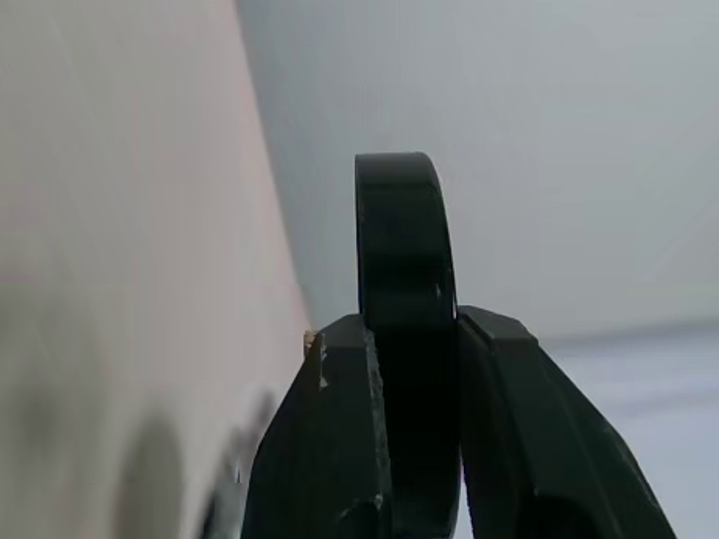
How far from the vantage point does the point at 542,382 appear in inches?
2.95

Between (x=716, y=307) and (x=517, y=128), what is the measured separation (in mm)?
429

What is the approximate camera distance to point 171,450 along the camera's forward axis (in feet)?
1.03

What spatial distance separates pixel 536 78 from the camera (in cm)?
80.3

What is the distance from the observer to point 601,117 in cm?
81.8

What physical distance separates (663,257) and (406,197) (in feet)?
2.97

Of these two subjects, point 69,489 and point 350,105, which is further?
point 350,105

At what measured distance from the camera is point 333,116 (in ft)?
2.71

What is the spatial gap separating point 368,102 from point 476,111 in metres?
0.14

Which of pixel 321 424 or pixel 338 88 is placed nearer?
pixel 321 424

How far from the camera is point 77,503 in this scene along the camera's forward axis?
21.2cm

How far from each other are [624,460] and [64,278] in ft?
0.68

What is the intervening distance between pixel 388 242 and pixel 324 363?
0.085 ft

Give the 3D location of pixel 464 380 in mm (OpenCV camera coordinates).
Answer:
(15, 16, 88)

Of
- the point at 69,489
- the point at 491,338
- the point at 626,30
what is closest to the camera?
the point at 491,338

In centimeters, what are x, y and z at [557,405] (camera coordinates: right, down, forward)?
(2.3, 1.6, 7.2)

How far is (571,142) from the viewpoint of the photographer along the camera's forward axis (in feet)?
2.72

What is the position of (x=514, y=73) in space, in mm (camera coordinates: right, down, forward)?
(202, -256, 802)

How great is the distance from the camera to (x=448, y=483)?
0.10 metres

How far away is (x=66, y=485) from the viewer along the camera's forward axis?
206 mm

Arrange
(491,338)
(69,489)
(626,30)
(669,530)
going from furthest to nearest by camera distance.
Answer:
(626,30)
(69,489)
(491,338)
(669,530)

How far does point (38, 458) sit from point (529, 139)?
757 mm

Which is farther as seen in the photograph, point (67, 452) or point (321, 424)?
point (67, 452)
